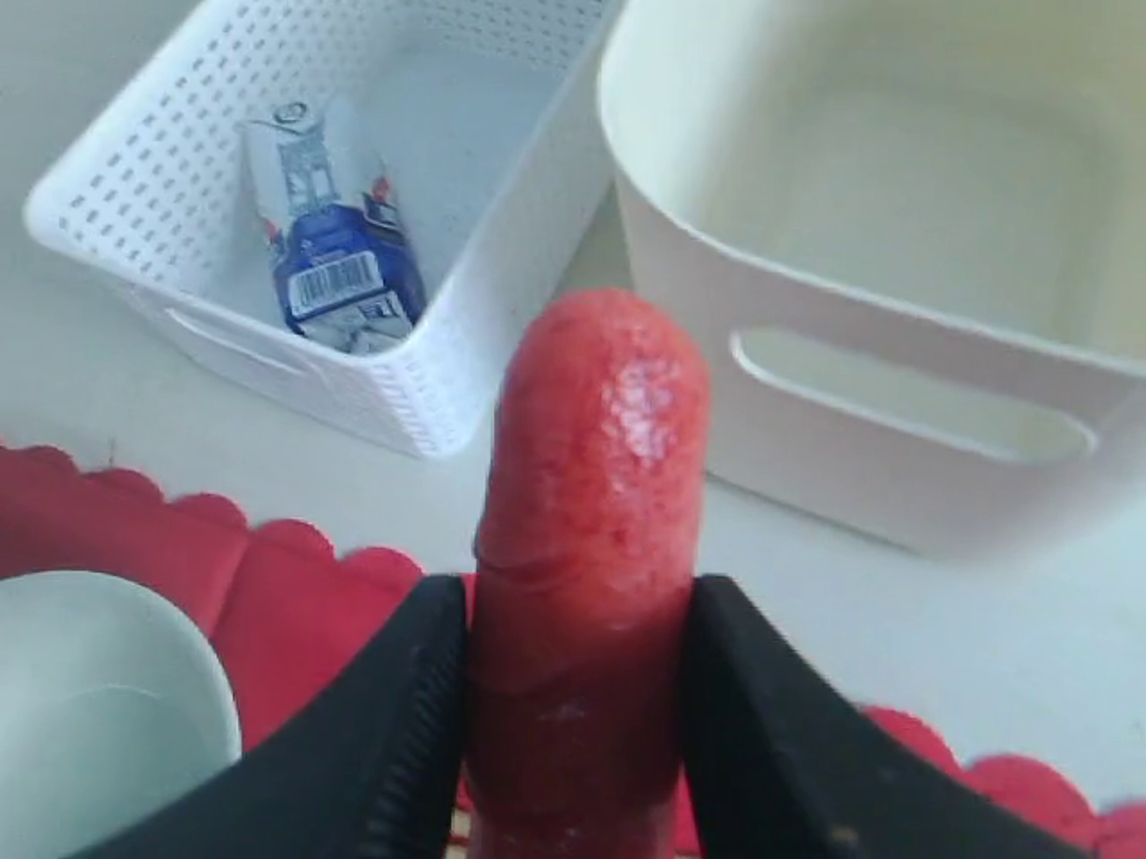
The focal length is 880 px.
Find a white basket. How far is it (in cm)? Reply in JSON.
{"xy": [387, 401], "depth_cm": 27.2}
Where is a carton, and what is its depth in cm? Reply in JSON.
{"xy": [321, 197], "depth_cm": 32.5}
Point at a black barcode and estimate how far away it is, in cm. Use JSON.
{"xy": [339, 281], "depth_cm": 30.9}
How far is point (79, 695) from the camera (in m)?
0.28
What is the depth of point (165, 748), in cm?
27.7
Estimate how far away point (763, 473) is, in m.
0.28
